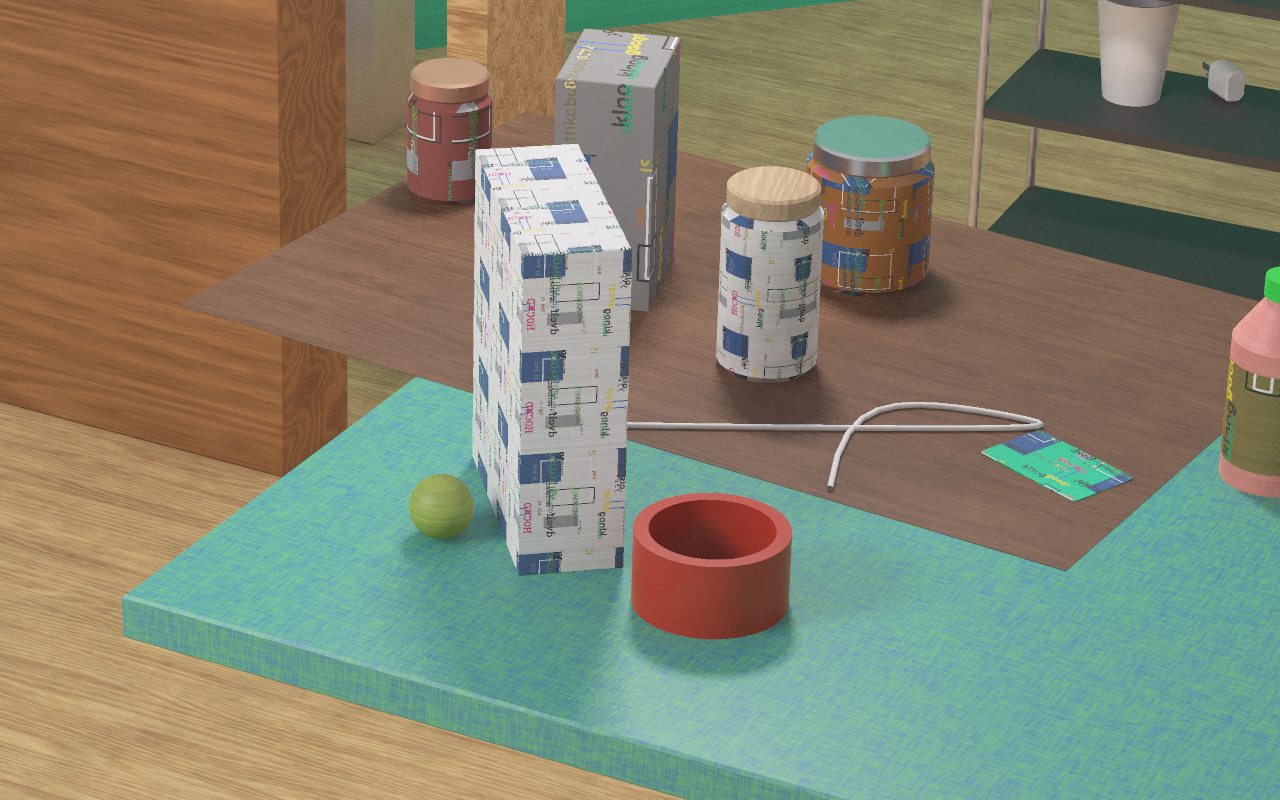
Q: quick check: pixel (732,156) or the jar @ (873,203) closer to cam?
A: The jar @ (873,203)
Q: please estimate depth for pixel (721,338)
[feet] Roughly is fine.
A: ~9 ft
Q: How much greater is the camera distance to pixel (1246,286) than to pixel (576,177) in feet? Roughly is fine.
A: ~5 ft
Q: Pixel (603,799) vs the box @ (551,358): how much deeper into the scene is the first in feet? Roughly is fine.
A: ~5 ft
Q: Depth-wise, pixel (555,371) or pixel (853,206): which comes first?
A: Pixel (555,371)
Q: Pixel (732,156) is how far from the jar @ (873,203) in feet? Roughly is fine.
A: ~8 ft
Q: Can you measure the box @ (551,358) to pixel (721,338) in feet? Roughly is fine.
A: ~1 ft
